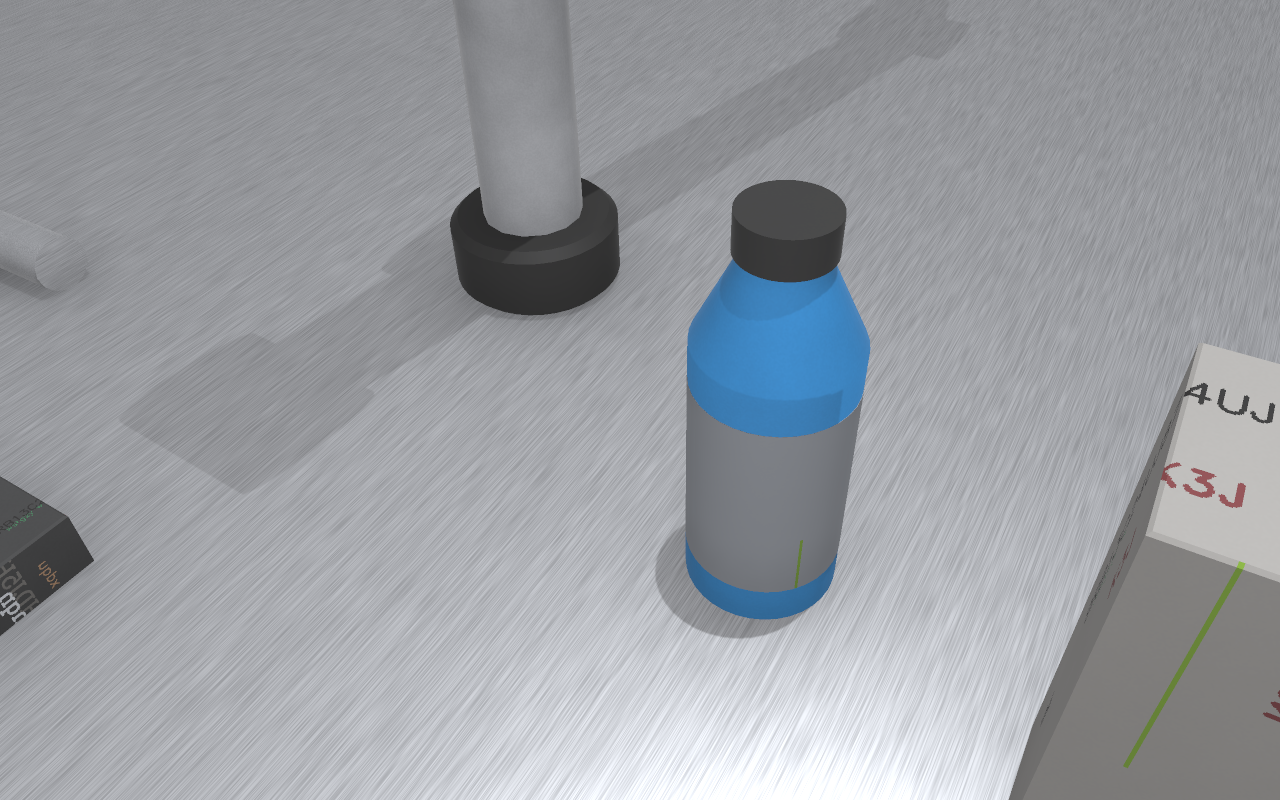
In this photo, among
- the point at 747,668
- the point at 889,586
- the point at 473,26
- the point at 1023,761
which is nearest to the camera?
the point at 1023,761

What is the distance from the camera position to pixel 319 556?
372 millimetres

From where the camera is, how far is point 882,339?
1.499ft

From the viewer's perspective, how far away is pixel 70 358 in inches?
18.14

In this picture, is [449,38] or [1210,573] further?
[449,38]

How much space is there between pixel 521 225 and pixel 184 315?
0.17m

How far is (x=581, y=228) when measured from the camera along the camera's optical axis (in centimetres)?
46.6

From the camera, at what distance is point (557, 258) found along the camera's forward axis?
0.45 meters

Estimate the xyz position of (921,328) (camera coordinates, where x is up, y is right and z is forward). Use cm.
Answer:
(3.2, 12.7, 46.2)

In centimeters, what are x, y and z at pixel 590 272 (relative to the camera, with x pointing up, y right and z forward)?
(5.8, -2.3, 46.8)

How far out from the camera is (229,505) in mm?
392

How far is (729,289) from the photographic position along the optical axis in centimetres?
28.2

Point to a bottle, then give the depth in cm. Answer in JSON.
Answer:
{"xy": [773, 406], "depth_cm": 28.2}

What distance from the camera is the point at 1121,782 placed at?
218mm

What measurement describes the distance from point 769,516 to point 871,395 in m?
0.14

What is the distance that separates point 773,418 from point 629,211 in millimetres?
280

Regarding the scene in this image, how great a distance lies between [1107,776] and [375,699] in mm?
214

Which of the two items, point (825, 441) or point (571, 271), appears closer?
point (825, 441)
